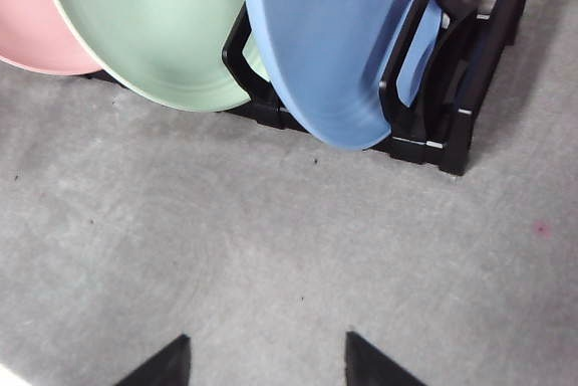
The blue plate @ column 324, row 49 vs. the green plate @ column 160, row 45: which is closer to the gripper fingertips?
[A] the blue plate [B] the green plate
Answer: A
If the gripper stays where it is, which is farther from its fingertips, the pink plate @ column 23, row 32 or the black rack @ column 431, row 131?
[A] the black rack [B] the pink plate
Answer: B
